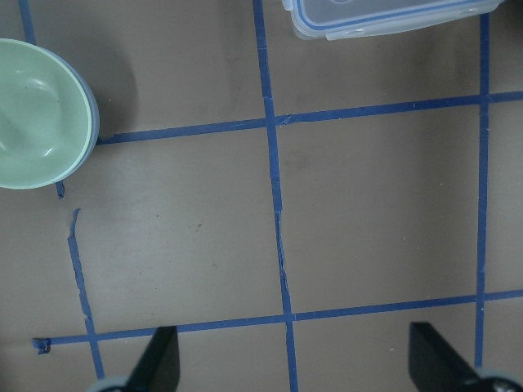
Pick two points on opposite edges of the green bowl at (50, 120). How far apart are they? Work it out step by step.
Physical size ≈ 12.5 cm
Opposite edges: (49, 51), (49, 184)
Size in the image = 184 − 51 = 133 px
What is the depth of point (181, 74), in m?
0.41
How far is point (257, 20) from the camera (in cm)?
40.1
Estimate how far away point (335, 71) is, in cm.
41.1
